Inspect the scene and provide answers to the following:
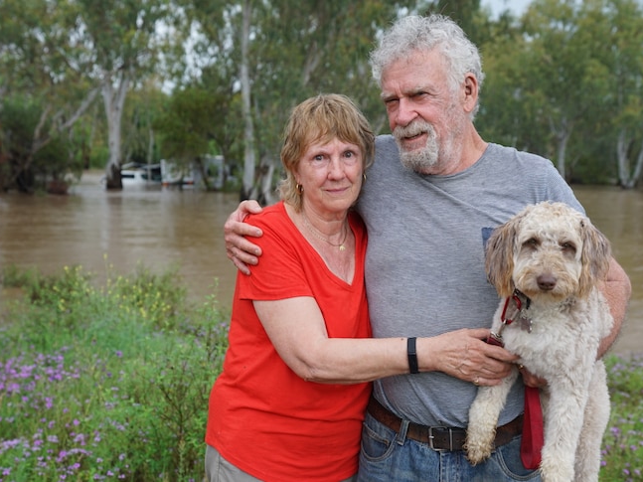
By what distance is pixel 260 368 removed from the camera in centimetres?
257

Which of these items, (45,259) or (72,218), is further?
(72,218)

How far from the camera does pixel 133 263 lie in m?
15.4

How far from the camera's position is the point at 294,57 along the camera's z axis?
30043 millimetres

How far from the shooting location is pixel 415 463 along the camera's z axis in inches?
103

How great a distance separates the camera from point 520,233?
2.46m

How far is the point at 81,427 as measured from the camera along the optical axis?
4521 millimetres

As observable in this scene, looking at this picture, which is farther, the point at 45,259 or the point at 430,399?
the point at 45,259

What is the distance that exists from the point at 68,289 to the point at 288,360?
8527mm

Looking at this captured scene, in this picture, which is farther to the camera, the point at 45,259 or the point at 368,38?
the point at 368,38

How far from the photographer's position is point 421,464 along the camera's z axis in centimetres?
260

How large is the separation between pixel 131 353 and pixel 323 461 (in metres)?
4.08

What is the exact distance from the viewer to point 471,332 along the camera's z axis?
251 cm

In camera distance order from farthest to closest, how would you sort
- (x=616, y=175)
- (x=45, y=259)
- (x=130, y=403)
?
(x=616, y=175)
(x=45, y=259)
(x=130, y=403)

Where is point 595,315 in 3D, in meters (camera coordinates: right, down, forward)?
(1.02, 0.28, 2.53)

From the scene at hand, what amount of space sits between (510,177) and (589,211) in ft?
106

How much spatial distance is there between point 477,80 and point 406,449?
1524 millimetres

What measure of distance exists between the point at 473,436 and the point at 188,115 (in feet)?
142

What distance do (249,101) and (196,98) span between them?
12.5m

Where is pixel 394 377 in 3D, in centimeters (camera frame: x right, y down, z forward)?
(29, 54, 267)

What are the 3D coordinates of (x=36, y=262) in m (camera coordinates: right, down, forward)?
(-6.34, 0.49, 15.04)

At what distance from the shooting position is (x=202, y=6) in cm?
2925

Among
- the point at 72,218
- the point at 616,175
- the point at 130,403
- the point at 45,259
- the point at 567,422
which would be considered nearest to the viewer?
the point at 567,422
